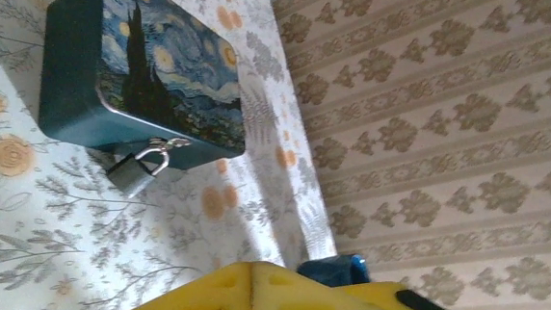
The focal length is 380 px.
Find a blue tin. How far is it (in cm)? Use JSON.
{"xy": [137, 71], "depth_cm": 27.3}
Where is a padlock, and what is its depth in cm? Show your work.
Position in the image: (130, 176)
Opposite edges: (116, 187), (165, 148)
Span in pixels = √((165 − 116)² + (187 − 148)²) = 63 px
Physical span ≈ 5.2 cm
Depth = focal length × physical span ÷ span in pixels = 380 × 5.2 ÷ 63 = 31.4 cm
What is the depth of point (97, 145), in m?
0.307
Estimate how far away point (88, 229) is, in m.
0.288
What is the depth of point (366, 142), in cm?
73.6
